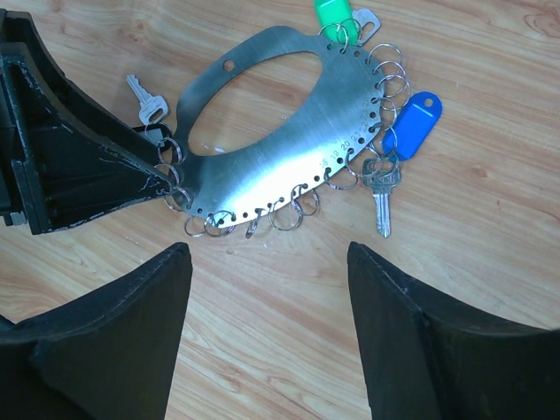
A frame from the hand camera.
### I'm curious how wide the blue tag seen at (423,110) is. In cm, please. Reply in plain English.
Side to side, the width of the blue tag seen at (423,110) is about 2.2 centimetres.

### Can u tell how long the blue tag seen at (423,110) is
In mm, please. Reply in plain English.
Lengthwise, the blue tag seen at (423,110) comes in at around 42 millimetres.

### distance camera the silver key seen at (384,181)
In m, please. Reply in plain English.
Relative to the camera, the silver key seen at (384,181) sits at a depth of 0.250 metres.

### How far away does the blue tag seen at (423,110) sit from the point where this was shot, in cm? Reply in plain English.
From the viewpoint of this photo, the blue tag seen at (423,110) is 24.0 centimetres away.

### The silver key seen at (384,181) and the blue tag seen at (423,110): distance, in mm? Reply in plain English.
Measured in 3D, the distance from the silver key seen at (384,181) to the blue tag seen at (423,110) is 51 millimetres.

